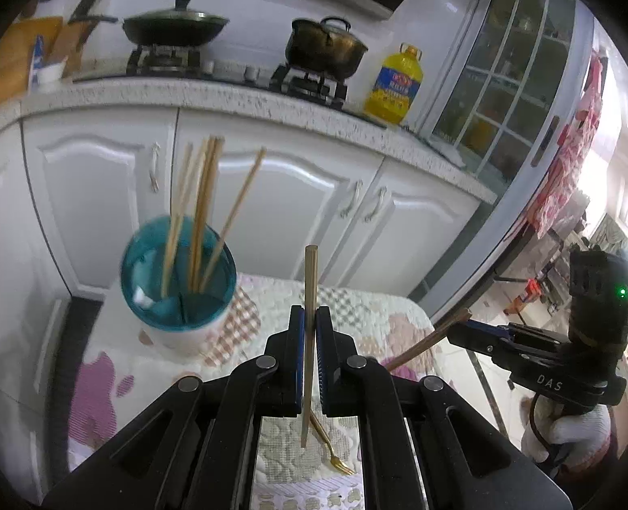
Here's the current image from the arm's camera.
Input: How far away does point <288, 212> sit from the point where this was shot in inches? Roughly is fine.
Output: 23 inches
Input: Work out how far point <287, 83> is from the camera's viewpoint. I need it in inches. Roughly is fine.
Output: 23 inches
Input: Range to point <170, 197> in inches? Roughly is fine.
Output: 18 inches
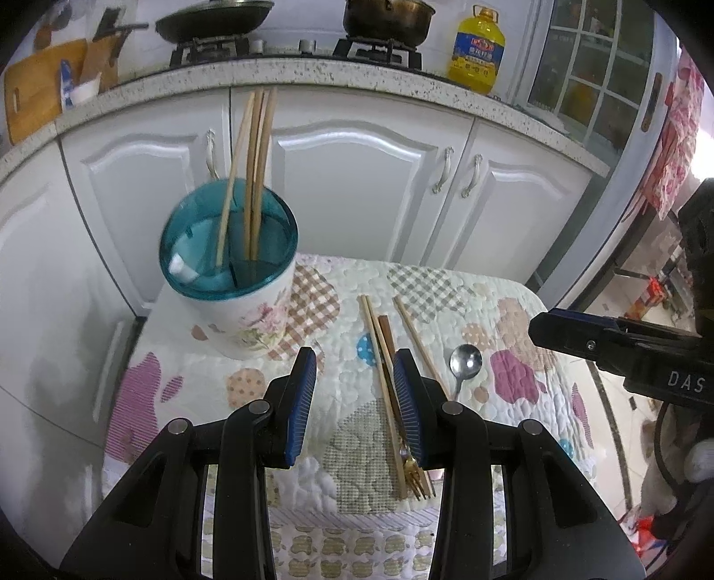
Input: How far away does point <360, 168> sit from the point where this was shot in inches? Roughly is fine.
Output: 19 inches
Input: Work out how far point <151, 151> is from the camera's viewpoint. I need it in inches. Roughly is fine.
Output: 15 inches
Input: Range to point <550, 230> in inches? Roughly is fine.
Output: 26 inches
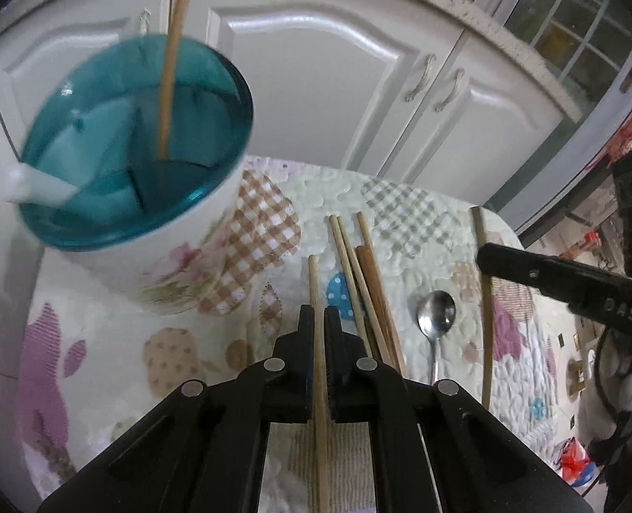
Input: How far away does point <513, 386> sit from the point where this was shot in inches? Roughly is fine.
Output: 8 inches
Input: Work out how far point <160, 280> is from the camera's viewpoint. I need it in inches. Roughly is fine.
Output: 4 inches
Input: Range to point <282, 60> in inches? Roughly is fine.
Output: 12 inches
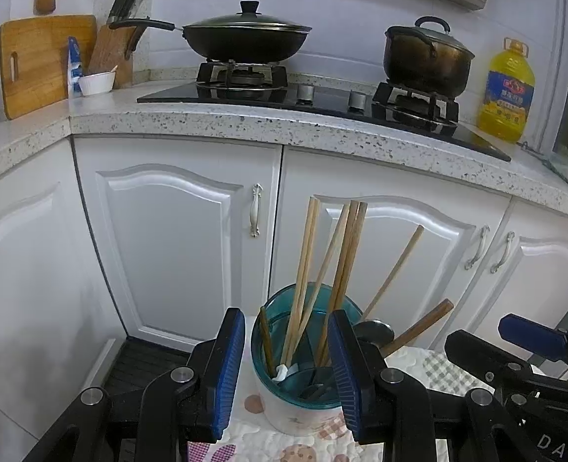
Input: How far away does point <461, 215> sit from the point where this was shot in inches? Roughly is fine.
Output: 20 inches
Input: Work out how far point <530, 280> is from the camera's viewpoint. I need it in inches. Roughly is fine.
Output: 22 inches
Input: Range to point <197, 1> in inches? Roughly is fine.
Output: 31 inches
